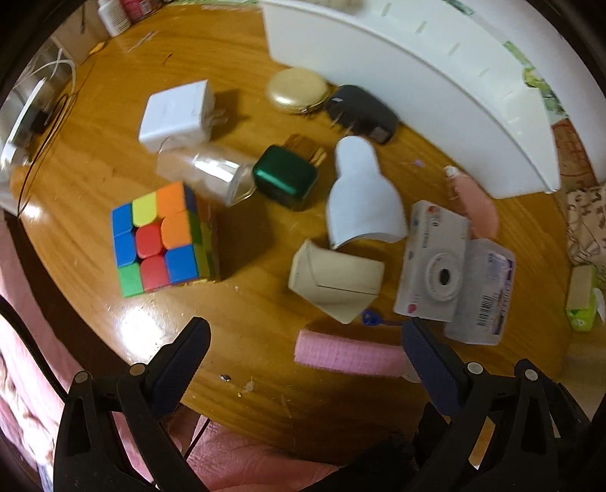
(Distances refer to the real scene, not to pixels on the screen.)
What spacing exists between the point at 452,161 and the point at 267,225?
0.19m

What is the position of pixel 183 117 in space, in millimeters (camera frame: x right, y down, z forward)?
(-91, -103, 137)

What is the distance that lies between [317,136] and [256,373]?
0.20 m

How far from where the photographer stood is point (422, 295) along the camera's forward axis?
154 mm

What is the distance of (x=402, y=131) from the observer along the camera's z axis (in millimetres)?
185

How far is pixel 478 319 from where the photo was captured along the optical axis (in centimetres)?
14.5

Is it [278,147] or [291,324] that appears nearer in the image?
[278,147]

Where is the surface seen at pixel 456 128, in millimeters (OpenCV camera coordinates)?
(128, -104, 143)

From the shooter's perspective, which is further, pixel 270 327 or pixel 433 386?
pixel 270 327

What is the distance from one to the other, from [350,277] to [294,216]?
0.06 meters

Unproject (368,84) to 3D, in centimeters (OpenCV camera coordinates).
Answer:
(5.6, -14.4, 15.5)

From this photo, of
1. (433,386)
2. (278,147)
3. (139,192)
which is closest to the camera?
(433,386)

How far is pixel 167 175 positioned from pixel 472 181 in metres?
0.25

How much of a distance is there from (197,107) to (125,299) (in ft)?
0.55

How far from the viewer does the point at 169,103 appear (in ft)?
0.45

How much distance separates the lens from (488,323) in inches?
5.71

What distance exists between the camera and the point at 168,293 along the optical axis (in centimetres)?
15.7

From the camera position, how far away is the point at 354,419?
0.16 metres

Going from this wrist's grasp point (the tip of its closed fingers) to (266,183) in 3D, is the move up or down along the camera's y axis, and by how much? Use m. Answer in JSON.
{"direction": "up", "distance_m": 0.077}

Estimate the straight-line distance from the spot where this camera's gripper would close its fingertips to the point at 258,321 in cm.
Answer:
4.9

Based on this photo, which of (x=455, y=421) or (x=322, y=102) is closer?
(x=455, y=421)

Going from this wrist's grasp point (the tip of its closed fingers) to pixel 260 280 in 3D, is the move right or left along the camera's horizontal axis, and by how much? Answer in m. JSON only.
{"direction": "left", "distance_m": 0.031}

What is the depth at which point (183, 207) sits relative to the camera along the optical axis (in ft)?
0.36

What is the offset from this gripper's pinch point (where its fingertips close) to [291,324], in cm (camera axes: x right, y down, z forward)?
(-0.8, 1.7, 3.5)

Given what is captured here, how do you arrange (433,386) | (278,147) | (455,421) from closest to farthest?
1. (455,421)
2. (433,386)
3. (278,147)

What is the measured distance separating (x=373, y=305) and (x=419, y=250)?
0.06 m

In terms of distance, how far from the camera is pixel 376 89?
156mm
